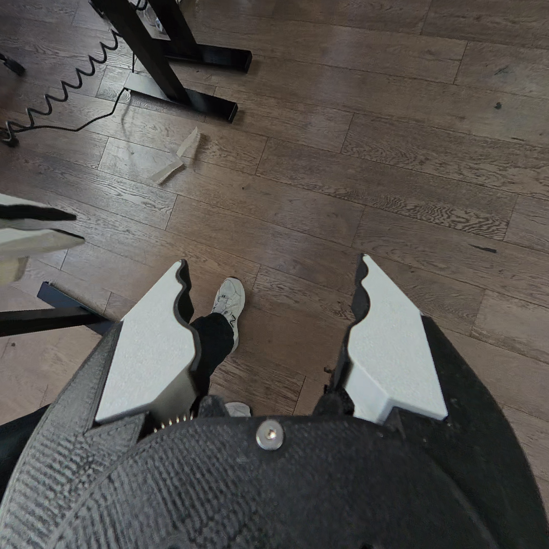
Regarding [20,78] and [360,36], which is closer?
[360,36]

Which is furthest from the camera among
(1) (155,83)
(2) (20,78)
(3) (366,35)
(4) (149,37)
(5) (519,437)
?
(2) (20,78)

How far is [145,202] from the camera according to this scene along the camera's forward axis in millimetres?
1022

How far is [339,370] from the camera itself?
77 mm

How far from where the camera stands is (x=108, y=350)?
7.4cm

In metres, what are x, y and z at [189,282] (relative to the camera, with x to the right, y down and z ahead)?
(-0.047, 0.004, 0.127)

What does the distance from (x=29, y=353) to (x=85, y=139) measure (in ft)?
3.43

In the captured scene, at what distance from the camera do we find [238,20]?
1.00 metres

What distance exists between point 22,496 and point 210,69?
4.487 ft

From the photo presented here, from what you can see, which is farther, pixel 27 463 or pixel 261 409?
pixel 261 409

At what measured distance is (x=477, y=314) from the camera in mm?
758

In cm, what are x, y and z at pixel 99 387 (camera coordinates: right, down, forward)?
(-4.8, 3.1, 6.3)

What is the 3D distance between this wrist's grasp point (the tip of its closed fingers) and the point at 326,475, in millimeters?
121

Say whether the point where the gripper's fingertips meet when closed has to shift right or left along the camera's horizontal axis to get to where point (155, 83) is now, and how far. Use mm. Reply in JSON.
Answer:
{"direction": "left", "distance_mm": 521}

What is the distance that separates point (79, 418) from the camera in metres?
0.06

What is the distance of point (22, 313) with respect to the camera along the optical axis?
785 mm

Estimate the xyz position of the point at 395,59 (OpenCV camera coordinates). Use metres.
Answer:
(0.454, -0.808, 0.866)

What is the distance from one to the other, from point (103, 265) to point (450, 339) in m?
1.41

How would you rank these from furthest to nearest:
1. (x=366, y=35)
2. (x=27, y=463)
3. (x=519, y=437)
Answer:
(x=366, y=35) > (x=519, y=437) > (x=27, y=463)

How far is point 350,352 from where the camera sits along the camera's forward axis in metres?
0.07

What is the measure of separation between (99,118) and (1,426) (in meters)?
1.28

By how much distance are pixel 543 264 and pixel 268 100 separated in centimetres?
113.8

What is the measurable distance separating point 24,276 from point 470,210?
75.45 inches

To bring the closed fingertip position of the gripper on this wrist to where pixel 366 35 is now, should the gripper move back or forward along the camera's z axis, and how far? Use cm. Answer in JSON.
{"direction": "forward", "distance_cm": 73.9}

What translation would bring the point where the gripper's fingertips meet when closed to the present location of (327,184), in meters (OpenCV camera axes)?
(0.206, -0.333, 0.728)

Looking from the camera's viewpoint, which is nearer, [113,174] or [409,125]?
[409,125]

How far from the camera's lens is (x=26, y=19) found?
4.059 ft
